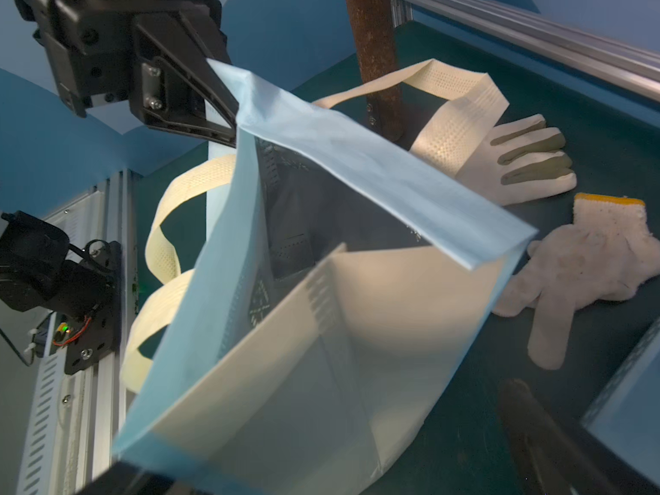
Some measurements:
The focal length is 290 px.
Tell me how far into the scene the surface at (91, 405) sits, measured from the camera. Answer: 40 cm
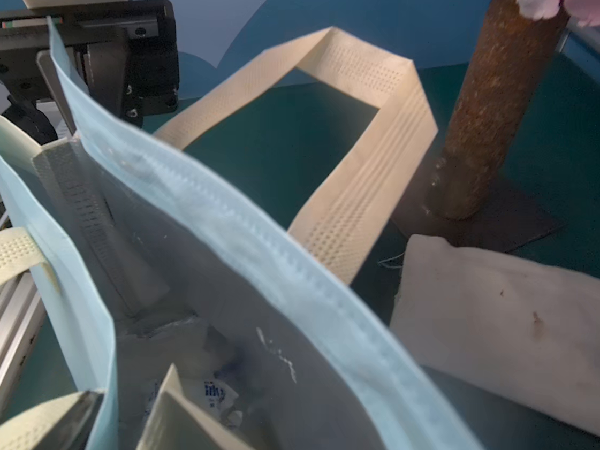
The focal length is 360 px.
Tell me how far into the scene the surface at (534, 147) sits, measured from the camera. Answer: 53 cm
